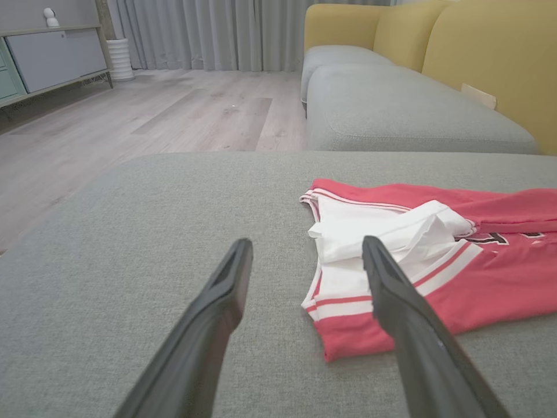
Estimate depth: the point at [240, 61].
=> 3553 millimeters.
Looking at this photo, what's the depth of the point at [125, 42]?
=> 2866 millimeters.
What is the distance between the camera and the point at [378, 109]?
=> 731 millimeters.
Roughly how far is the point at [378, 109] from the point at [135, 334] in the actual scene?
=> 730 millimeters.
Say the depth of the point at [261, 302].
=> 218 millimeters.
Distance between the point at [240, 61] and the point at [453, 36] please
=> 2877 millimeters.
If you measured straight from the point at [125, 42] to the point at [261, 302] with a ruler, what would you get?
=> 3455 millimeters.
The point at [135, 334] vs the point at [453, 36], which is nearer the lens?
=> The point at [135, 334].
